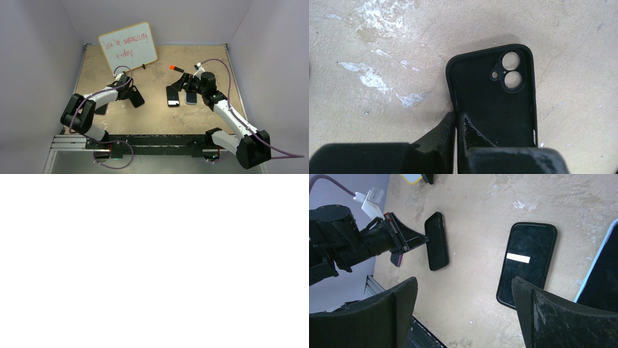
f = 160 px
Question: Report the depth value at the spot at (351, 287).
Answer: The spot at (351, 287) sits about 71.7 cm away.

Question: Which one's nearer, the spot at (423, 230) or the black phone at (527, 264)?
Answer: The black phone at (527, 264), it seems.

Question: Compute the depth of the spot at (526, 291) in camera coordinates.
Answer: 11.2 cm, roughly.

